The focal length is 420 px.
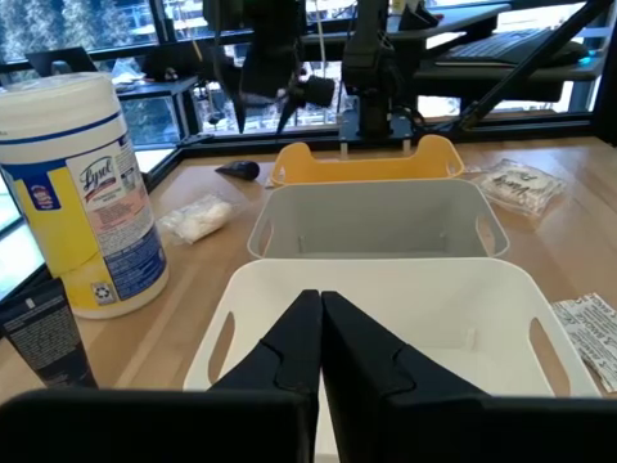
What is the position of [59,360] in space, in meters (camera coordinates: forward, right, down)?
(0.280, -0.176, 0.092)

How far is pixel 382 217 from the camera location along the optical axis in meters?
0.42

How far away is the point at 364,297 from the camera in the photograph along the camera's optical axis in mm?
300

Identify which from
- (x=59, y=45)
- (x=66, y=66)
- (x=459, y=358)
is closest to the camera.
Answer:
(x=459, y=358)

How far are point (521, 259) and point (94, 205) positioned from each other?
15.85 inches

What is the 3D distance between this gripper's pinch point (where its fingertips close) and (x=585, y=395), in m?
0.17

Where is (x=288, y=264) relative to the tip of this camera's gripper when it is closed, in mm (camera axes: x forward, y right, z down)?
(184, -17, 3)

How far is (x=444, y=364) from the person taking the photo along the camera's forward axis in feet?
1.00

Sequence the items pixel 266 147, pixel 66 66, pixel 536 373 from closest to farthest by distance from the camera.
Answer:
pixel 536 373, pixel 266 147, pixel 66 66

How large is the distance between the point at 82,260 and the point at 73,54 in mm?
2385

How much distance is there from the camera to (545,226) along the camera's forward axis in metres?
0.47

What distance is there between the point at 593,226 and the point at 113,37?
11.981ft

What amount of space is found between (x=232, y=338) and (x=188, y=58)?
2294 mm

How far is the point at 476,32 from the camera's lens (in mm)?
1176

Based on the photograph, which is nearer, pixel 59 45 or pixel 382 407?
pixel 382 407

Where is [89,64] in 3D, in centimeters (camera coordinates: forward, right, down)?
(227.8, -124.8, -94.8)

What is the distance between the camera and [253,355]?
0.07 meters

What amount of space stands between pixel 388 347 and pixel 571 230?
472mm

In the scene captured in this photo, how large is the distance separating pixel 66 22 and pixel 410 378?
404.1cm

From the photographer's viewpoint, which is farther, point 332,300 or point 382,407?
point 332,300

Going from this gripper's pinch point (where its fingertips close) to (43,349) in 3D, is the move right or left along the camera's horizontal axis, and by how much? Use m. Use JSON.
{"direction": "left", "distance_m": 0.185}

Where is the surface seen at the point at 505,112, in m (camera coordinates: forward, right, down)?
(0.795, 0.363, -0.220)

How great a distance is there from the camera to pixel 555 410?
36 millimetres

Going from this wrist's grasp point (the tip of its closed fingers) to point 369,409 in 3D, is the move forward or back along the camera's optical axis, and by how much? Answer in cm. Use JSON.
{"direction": "back", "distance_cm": 4.5}

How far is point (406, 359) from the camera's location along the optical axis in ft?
0.23

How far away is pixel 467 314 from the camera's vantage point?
0.30 m

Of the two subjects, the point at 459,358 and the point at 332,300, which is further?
the point at 459,358
